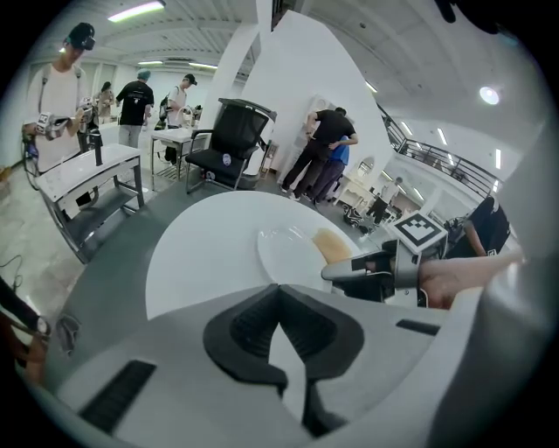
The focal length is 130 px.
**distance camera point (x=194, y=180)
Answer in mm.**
1430 mm

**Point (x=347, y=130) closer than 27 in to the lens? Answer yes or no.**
No

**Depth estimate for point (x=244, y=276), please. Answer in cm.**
18.9 cm

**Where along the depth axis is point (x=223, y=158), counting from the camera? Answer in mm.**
1075 mm

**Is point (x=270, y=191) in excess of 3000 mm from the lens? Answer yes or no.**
No

